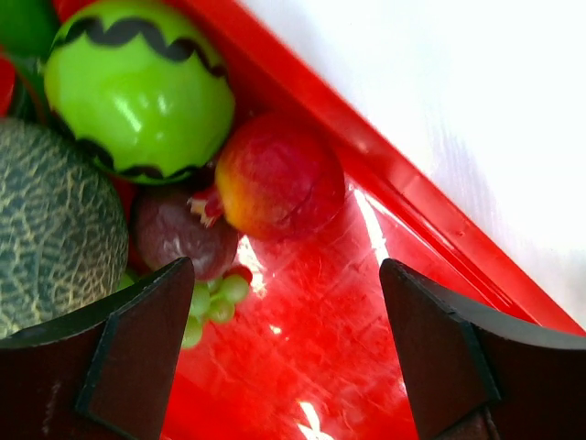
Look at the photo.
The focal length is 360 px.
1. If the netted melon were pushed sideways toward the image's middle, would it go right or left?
right
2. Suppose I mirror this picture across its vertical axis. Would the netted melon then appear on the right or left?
right
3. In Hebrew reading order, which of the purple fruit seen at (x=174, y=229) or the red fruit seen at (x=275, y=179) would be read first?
the red fruit
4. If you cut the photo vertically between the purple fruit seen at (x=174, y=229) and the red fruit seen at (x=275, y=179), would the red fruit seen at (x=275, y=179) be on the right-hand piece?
yes
